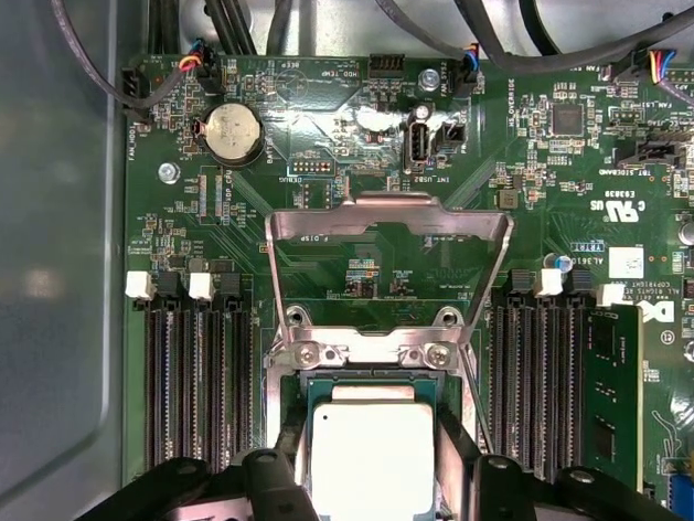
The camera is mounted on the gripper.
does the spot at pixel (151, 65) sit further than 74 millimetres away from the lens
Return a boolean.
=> true
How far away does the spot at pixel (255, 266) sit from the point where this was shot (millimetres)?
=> Somewhere near 159 millimetres.
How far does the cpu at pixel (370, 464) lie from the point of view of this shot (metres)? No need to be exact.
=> 0.15 metres from the camera.
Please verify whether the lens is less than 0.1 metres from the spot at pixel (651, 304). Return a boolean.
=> false
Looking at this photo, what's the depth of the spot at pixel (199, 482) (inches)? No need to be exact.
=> About 4 inches.
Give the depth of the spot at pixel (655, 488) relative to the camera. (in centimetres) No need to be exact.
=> It's about 16 centimetres away.
